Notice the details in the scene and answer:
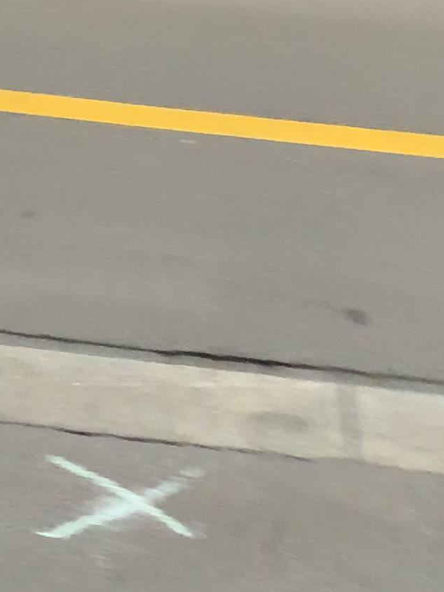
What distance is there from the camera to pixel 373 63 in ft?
12.9

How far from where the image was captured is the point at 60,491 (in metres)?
1.94

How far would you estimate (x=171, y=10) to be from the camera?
417 centimetres

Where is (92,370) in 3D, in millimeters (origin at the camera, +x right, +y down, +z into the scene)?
(-261, 148, 2263)

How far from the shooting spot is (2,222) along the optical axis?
2.84 metres

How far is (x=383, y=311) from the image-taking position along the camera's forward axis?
2685 millimetres

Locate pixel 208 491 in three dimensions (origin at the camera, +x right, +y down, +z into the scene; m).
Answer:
(-0.02, 0.34, 1.99)

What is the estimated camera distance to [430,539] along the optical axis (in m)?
1.95

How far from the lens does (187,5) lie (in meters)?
4.23

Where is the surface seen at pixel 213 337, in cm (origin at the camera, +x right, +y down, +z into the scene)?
(-2, 9, 253)

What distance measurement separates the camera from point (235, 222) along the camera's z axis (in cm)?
295

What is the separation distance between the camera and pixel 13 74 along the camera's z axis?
357 cm
